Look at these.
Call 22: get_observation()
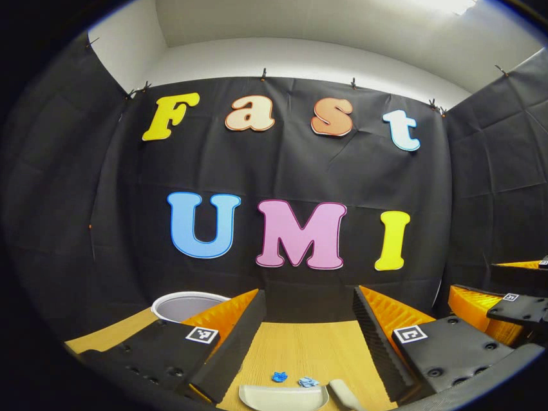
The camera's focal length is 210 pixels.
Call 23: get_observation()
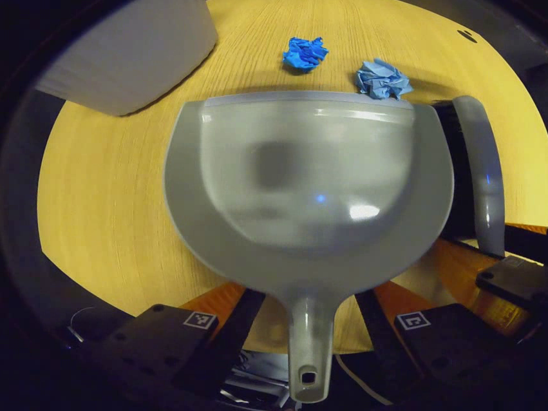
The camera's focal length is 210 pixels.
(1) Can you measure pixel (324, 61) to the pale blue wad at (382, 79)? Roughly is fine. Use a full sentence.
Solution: The Euclidean distance from pixel (324, 61) to the pale blue wad at (382, 79) measures 7 cm.
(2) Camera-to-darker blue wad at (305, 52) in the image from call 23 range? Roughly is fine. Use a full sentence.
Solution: The darker blue wad at (305, 52) in the image from call 23 appears at a camera distance of 14 cm.
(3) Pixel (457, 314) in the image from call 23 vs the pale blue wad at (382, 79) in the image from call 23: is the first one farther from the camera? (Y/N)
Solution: N
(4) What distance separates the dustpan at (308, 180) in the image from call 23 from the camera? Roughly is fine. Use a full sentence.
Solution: Looking through the camera, the dustpan at (308, 180) in the image from call 23 is about 15 cm away.
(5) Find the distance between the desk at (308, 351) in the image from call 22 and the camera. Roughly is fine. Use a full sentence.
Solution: The desk at (308, 351) in the image from call 22 sits 45 cm from the camera.
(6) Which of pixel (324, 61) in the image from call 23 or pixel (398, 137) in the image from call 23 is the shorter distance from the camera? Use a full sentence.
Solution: In the comparison between pixel (324, 61) in the image from call 23 and pixel (398, 137) in the image from call 23, the closer to the camera is pixel (398, 137) in the image from call 23.
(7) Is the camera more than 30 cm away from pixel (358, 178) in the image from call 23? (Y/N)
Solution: N
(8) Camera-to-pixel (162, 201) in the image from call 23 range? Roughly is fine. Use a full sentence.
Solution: In camera coordinates, pixel (162, 201) in the image from call 23 has a depth of 19 cm.
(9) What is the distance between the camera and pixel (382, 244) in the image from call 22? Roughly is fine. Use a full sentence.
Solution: The range from the camera to pixel (382, 244) in the image from call 22 is 68 cm.
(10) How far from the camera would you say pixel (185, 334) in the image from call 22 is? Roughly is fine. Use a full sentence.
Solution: Seen from the camera, pixel (185, 334) in the image from call 22 lies at a depth of 7 cm.
